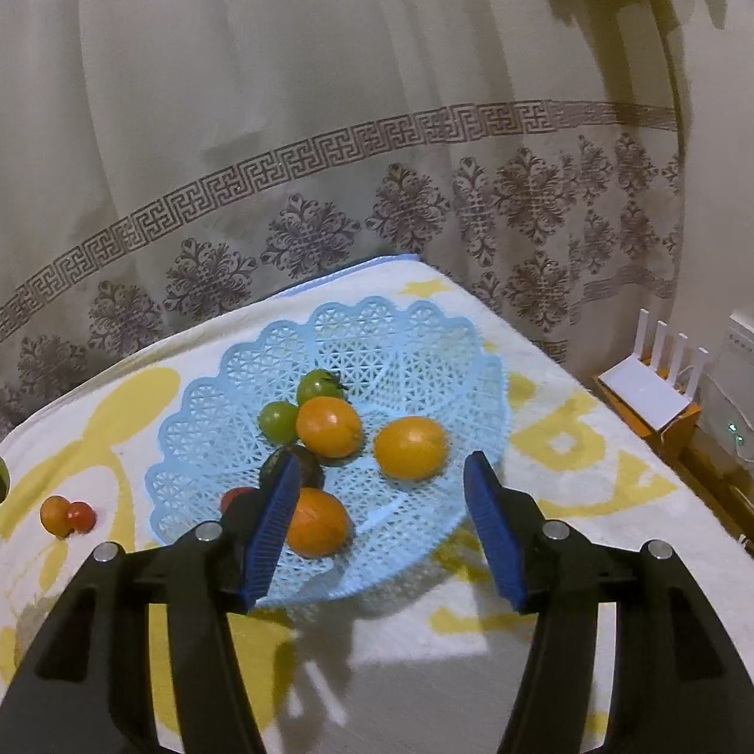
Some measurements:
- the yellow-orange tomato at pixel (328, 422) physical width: 40 millimetres
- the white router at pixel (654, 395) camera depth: 707 millimetres
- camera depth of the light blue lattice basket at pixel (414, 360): 252 millimetres
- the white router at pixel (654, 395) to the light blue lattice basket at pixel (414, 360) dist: 785 millimetres
